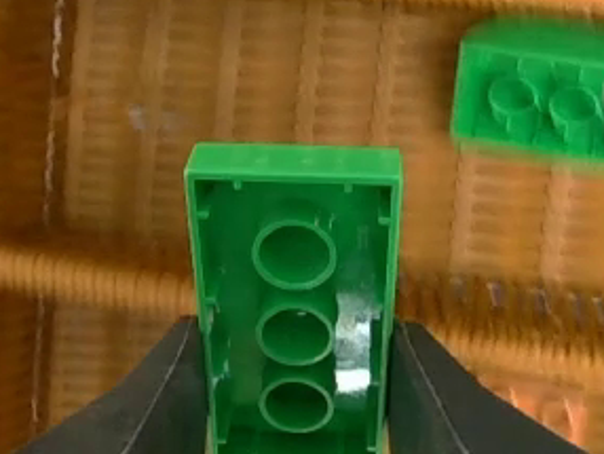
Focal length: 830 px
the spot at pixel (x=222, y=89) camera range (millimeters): 257
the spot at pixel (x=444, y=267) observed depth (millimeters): 255
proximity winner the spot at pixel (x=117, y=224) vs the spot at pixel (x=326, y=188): spot at pixel (x=326, y=188)
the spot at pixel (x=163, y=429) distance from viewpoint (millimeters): 98
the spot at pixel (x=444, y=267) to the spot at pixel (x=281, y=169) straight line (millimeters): 146
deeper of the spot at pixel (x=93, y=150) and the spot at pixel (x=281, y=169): spot at pixel (x=93, y=150)
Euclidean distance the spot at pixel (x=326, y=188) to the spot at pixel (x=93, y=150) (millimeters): 160
